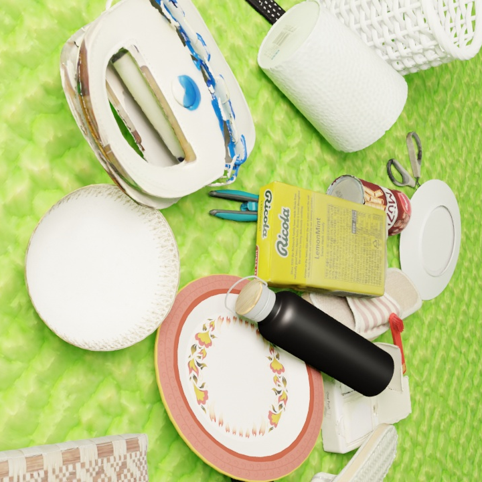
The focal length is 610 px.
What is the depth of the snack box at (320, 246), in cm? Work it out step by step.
Edges: (256, 237), (387, 237)
True size ≈ 16.2 cm
Apparent size = 387 - 256 = 131 px
Distance from the camera = focal length * true size / apparent size = 610 * 16.2 / 131 = 75.4 cm
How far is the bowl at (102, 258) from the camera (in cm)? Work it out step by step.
Edges: (102, 184), (102, 351)
True size ≈ 14.8 cm
Apparent size = 351 - 184 = 167 px
Distance from the camera = focal length * true size / apparent size = 610 * 14.8 / 167 = 54.1 cm
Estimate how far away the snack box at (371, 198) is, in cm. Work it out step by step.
Edges: (337, 177), (407, 225)
True size ≈ 12.2 cm
Apparent size = sqrt((407 - 337)^2 + (225 - 177)^2) = 85 px
Distance from the camera = focal length * true size / apparent size = 610 * 12.2 / 85 = 87.6 cm
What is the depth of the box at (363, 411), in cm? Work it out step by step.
Edges: (396, 346), (325, 451)
True size ≈ 17.6 cm
Apparent size = sqrt((396 - 325)^2 + (451 - 346)^2) = 127 px
Distance from the camera = focal length * true size / apparent size = 610 * 17.6 / 127 = 84.5 cm
